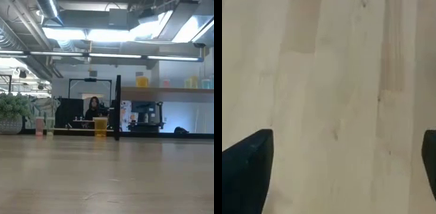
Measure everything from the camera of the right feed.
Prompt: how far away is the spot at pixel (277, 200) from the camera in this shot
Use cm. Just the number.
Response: 37.2

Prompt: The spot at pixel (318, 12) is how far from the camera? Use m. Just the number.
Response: 0.444

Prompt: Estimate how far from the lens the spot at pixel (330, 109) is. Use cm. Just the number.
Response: 40.4

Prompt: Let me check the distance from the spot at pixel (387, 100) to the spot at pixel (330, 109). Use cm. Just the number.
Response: 7.8

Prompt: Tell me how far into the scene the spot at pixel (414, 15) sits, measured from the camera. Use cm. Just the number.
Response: 44.6

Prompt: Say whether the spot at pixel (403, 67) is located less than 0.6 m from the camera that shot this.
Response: yes

